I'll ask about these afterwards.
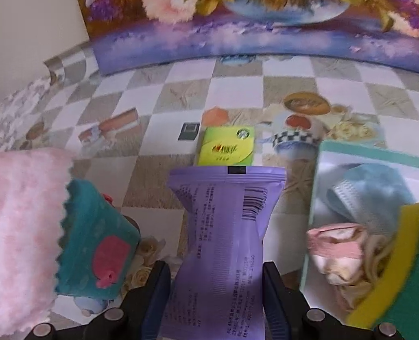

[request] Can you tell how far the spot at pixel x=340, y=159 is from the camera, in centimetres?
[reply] It's 19.8 centimeters away.
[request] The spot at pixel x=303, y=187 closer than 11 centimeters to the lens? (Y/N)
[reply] N.
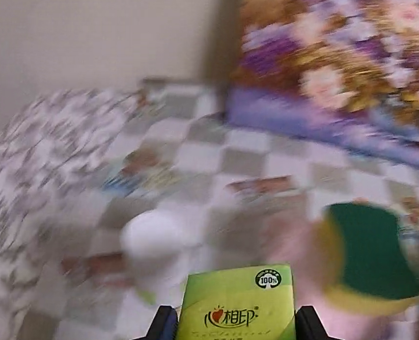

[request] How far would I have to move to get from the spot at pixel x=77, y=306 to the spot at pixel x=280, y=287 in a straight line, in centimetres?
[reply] Around 26.8 centimeters.
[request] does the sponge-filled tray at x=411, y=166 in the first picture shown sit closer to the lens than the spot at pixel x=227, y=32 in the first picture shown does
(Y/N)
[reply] Y.
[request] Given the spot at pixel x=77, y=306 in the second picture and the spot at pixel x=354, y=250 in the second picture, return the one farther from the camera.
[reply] It would be the spot at pixel x=77, y=306 in the second picture.
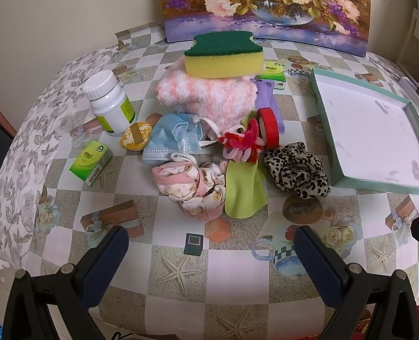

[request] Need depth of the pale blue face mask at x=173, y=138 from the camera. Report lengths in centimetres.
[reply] Somewhere near 21.9 centimeters.
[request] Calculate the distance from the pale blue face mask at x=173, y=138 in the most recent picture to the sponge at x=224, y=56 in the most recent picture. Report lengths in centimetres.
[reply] ~10.8 centimeters
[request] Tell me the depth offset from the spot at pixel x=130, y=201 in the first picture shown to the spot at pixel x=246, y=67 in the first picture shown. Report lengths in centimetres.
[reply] Roughly 7.9 centimeters farther from the camera.
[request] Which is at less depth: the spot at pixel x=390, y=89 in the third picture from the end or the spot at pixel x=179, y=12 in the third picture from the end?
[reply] Looks like the spot at pixel x=390, y=89 in the third picture from the end.
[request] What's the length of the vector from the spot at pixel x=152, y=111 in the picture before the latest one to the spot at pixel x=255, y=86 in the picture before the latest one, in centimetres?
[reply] ~19.6 centimeters
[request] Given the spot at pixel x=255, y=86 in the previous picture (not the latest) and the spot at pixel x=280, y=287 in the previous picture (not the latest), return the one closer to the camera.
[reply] Pretty sure it's the spot at pixel x=280, y=287 in the previous picture (not the latest).
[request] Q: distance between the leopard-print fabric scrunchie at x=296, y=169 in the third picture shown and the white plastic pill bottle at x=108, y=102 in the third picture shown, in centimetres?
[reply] Roughly 26.0 centimeters in a straight line.
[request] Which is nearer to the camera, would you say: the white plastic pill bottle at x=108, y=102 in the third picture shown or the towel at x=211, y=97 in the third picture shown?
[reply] The nearer one is the towel.
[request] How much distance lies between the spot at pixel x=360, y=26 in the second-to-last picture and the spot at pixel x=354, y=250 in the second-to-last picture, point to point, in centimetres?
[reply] Close to 37.5 centimeters.
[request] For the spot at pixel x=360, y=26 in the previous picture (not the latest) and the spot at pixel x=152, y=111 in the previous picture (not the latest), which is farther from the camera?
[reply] That's the spot at pixel x=152, y=111 in the previous picture (not the latest).
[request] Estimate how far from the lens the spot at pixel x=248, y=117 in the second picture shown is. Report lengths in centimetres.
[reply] The depth is 50.4 centimeters.
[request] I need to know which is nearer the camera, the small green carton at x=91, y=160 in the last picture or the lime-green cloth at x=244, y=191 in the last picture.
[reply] I'd say the lime-green cloth.
